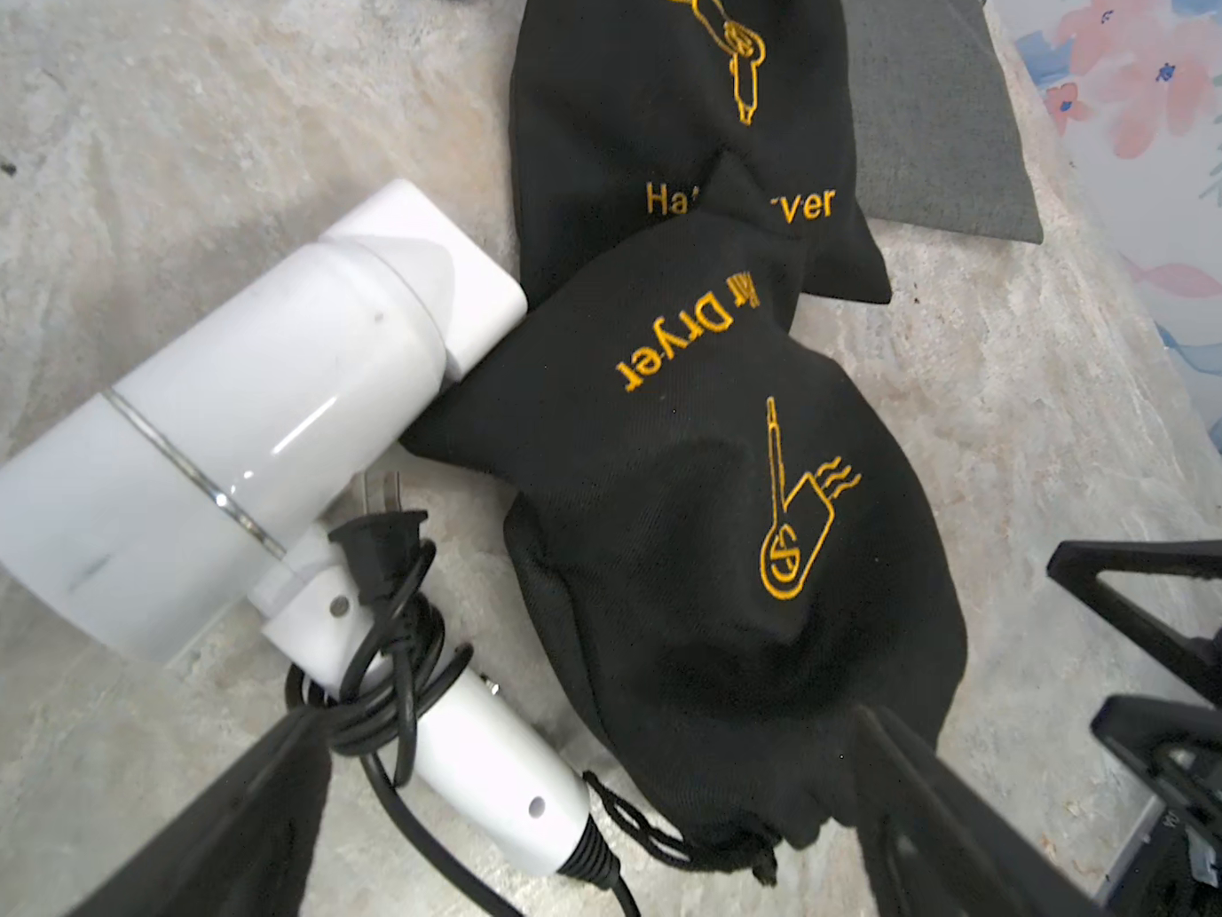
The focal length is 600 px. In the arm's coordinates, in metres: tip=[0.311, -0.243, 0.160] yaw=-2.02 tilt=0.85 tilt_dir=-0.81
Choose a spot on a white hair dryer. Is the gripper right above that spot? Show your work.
White hair dryer: at (229, 423)
Spot straight below the gripper: (463, 667)
Error right in the picture ≈ -0.072 m
Error up in the picture ≈ 0.062 m
Picture right, in the arm's axes = (cos(yaw), sin(yaw)) = (cos(-2.02), sin(-2.02)) = (-0.434, -0.901)
Picture up, in the arm's axes = (-sin(yaw), cos(yaw)) = (0.901, -0.434)
Move = error right × picture right + error up × picture up = -0.072 × (-0.434, -0.901) + 0.062 × (0.901, -0.434) = (0.087, 0.038) m
Target = tip + move = (0.311, -0.243) + (0.087, 0.038) = (0.398, -0.205) m
Distance to move = √(0.087² + 0.038²) = 0.095 m
Lined up (within 0.02 m)? 0.095 ≥ 0.02, so no
